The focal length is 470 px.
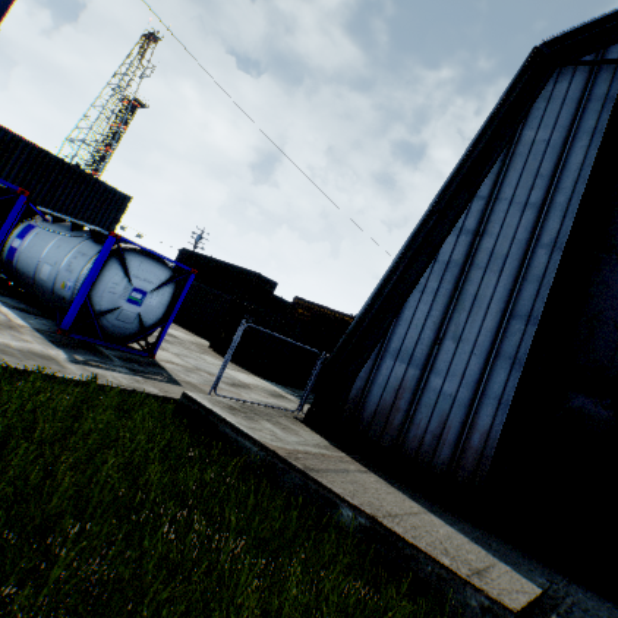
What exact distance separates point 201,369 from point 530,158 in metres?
12.5

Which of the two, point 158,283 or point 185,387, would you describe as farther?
point 158,283

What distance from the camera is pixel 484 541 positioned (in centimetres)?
773

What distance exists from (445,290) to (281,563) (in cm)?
705

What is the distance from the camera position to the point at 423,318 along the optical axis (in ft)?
35.8

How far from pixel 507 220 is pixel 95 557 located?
968 centimetres

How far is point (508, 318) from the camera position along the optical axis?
382 inches

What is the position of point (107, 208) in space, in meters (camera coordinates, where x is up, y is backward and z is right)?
(5.80, -27.57, -11.19)

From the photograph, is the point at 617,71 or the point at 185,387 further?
the point at 185,387

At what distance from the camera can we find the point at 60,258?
1485 cm

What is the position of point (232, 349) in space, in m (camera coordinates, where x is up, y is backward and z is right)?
(-1.00, -12.74, -1.93)

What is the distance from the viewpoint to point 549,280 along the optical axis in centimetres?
939

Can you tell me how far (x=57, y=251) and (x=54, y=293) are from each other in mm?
1479

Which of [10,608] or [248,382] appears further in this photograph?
[248,382]

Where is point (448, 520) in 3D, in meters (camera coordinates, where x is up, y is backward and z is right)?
(-3.59, -8.12, 2.44)

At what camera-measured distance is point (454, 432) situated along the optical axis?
9.72 meters

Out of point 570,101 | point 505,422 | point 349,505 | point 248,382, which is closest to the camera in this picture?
point 349,505

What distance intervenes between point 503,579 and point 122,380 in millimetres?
8397

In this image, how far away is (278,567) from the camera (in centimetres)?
535

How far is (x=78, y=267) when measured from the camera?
1402cm

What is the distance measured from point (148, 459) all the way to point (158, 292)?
8.90 meters

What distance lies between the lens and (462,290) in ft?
34.5

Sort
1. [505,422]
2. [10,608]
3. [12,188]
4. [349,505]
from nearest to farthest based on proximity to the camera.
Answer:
[10,608] < [349,505] < [505,422] < [12,188]
